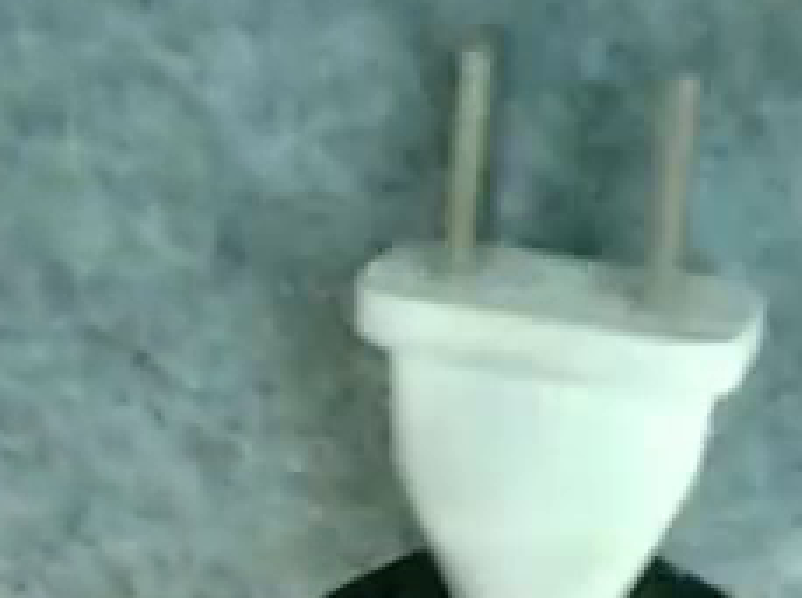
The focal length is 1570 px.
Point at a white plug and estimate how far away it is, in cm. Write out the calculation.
Pixel: (562, 382)
Edge pixels: (392, 382), (688, 491)
Apparent size = √((688 − 392)² + (491 − 382)²) = 315 px
Actual size ≈ 2.0 cm
Depth = focal length × actual size ÷ apparent size = 1570 × 2.0 ÷ 315 = 10.0 cm
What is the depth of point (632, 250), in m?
0.104
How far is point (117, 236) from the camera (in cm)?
10.7
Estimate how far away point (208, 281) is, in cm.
10.8
